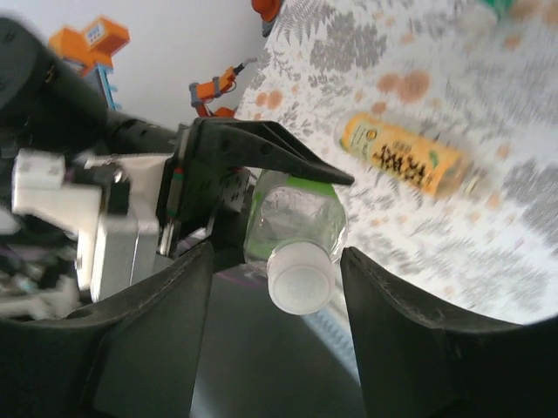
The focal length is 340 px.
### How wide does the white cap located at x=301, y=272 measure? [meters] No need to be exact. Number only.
0.03

